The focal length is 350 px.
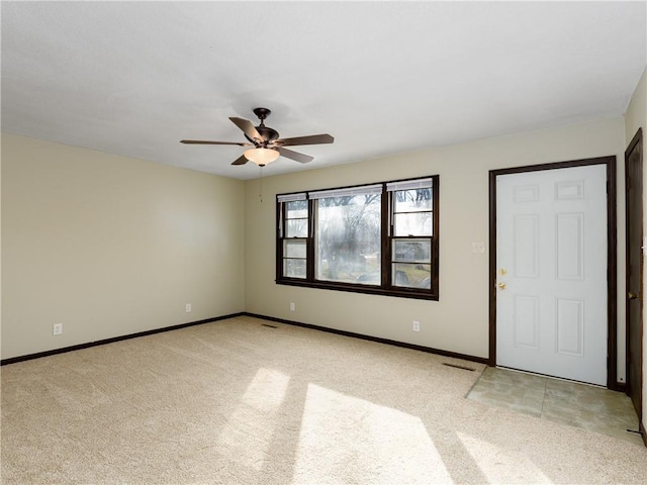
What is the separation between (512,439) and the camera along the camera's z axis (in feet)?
7.93

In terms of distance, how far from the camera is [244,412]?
2.75 m

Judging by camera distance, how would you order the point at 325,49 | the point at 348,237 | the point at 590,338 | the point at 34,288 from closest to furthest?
1. the point at 325,49
2. the point at 590,338
3. the point at 34,288
4. the point at 348,237

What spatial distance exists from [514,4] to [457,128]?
1.89 m

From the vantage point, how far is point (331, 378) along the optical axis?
3.48m

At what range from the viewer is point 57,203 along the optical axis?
4.18 meters

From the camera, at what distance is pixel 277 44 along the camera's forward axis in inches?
82.0

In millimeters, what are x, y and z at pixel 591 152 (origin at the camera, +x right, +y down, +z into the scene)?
(2556, -861, 3355)

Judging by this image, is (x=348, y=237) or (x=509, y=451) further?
(x=348, y=237)

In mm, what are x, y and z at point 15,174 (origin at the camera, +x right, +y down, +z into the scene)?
(-3373, -748, 3861)

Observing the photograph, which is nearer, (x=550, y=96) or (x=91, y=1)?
(x=91, y=1)

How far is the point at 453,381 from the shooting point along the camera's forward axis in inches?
135

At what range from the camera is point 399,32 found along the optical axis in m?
1.97

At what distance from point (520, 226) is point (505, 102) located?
1386 mm

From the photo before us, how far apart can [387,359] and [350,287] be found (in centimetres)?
128

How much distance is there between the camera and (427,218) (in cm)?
443

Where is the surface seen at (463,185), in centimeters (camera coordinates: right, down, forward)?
(162, -66, 409)

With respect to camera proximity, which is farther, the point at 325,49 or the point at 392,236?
the point at 392,236

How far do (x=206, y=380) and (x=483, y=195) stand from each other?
3.50 meters

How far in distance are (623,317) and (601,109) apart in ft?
6.11

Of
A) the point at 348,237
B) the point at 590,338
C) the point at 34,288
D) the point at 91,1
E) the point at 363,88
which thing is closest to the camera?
the point at 91,1

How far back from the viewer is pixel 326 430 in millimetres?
2502

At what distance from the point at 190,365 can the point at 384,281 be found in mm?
2569
